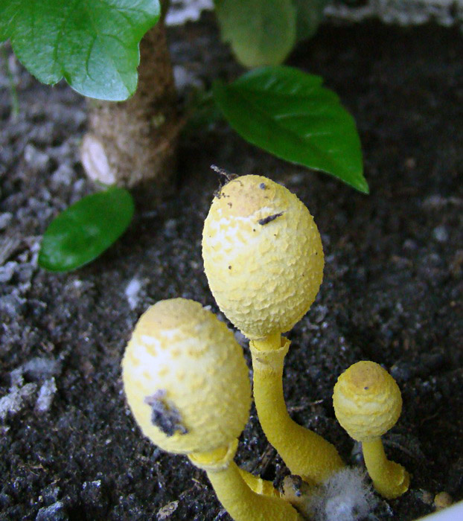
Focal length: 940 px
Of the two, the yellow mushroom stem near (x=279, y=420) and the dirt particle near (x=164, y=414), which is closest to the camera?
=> the dirt particle
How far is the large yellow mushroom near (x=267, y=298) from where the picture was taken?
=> roughly 0.166 m
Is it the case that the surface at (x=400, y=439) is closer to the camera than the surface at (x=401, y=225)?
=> yes
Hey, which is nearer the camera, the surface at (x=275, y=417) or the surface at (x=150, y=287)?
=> the surface at (x=275, y=417)
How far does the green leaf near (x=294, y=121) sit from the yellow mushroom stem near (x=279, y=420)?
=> roughly 0.091 m
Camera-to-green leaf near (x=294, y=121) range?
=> roughly 0.249 m
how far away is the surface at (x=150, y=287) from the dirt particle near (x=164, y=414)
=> roughly 0.100 m
